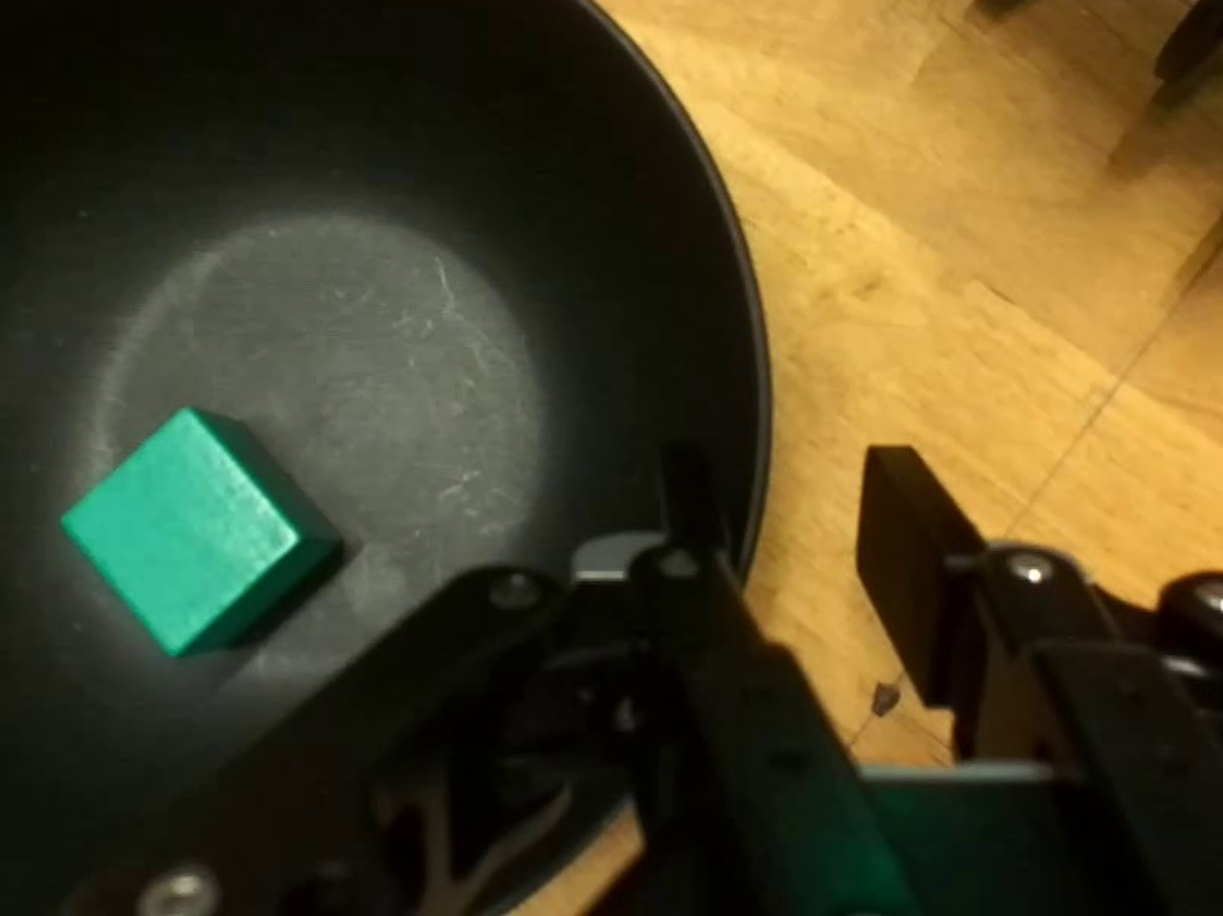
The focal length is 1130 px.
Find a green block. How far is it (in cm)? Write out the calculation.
Position in the image: (200, 530)
Opposite edges: (132, 453), (267, 610)
Size in pixels = sqrt((267 - 132)^2 + (610 - 453)^2) = 207 px
True size ≈ 3.9 cm
Distance = focal length * true size / size in pixels = 1130 * 3.9 / 207 = 21.3 cm
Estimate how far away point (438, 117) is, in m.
0.220
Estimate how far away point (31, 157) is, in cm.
21.9
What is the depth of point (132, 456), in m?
0.214
